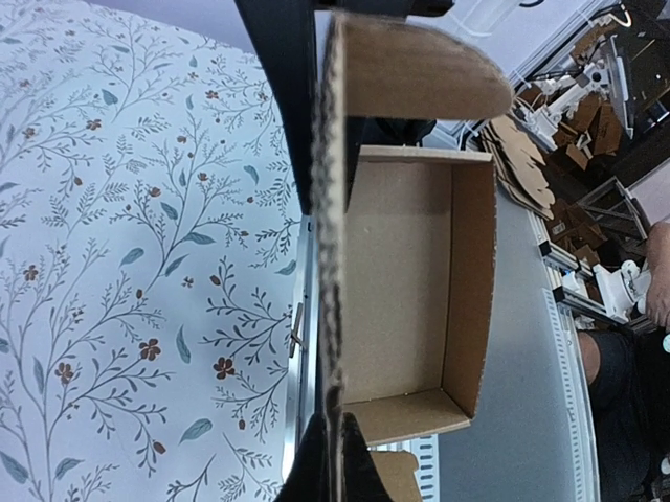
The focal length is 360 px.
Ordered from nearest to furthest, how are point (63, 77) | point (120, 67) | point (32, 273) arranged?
point (32, 273) → point (63, 77) → point (120, 67)

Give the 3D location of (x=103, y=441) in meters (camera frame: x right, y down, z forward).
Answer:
(-0.167, 0.144, 0.197)

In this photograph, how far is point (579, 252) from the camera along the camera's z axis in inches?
94.49

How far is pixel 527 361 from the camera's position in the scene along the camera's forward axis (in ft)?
1.570

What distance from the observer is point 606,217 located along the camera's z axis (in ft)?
8.861

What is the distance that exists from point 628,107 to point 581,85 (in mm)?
231

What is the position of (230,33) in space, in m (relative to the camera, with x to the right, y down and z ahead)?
(-0.173, -0.361, 0.522)

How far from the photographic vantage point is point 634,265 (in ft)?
2.269

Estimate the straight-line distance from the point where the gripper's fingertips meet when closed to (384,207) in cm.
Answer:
15.1

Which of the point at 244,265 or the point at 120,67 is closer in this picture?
the point at 244,265

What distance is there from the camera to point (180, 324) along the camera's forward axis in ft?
0.899

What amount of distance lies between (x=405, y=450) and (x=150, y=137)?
42.1cm

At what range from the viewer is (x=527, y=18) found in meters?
0.494

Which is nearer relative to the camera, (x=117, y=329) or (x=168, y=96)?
(x=117, y=329)

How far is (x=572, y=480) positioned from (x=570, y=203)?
11.551ft

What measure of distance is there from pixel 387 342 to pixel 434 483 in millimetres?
209

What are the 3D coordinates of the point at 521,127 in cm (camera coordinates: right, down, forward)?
(62.7, -39.1, 102.4)

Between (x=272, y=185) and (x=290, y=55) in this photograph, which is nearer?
(x=290, y=55)

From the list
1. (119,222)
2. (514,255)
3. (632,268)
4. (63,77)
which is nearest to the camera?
(119,222)

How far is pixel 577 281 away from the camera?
0.730m

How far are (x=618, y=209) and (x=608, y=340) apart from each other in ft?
9.216

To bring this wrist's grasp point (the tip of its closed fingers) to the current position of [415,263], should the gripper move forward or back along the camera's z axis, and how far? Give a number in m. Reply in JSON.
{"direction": "forward", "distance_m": 0.132}

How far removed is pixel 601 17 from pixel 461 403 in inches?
27.10

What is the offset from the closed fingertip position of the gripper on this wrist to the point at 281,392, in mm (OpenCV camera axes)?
(-44, 75, 196)

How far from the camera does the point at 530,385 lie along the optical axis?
456 mm

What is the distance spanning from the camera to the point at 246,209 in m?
0.364

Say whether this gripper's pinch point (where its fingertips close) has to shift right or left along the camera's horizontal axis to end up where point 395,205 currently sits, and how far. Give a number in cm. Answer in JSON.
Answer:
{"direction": "right", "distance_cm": 3.9}
